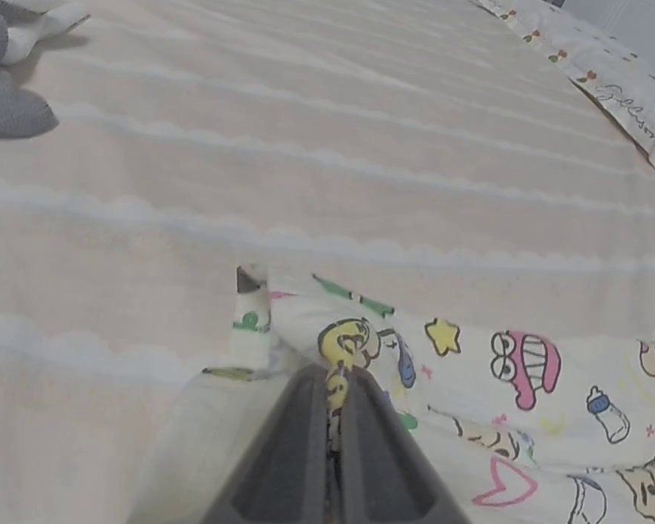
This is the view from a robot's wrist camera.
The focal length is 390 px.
### Straight-line distance, the surface at (561, 225) to the surface at (85, 114)? Give it in mm.
Approximately 384mm.

### Where along the depth axis is the surface at (546, 247), counting from the camera? Give it in mm.
Approximately 283mm.

### Does the surface at (85, 114) or the surface at (533, 233) sit farther from the camera?
The surface at (533, 233).

### What's the camera's distance to the surface at (561, 225)? Give it in mm.
Approximately 308mm.

